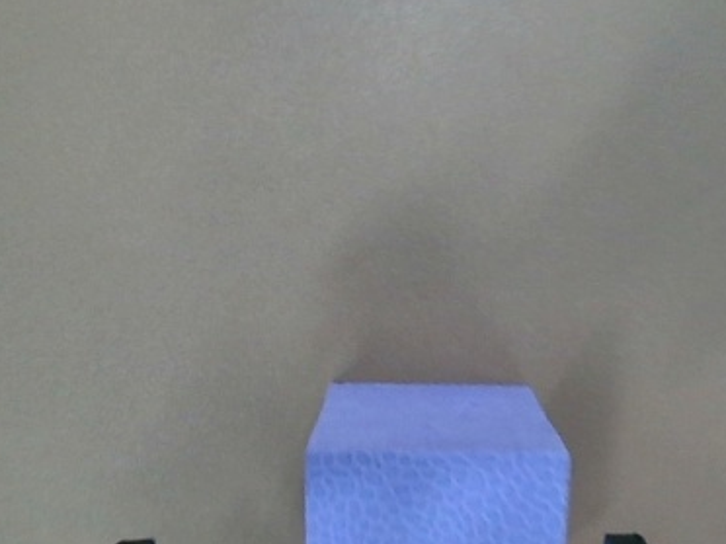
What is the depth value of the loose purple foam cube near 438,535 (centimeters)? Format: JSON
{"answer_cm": 16.4}
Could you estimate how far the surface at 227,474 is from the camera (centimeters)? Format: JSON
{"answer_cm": 23.3}
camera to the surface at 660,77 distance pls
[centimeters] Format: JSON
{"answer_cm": 21.3}
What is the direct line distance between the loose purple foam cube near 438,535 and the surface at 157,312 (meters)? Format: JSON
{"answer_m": 0.110}
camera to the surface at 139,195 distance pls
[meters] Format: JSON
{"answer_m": 0.225}
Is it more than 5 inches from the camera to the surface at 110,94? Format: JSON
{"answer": true}
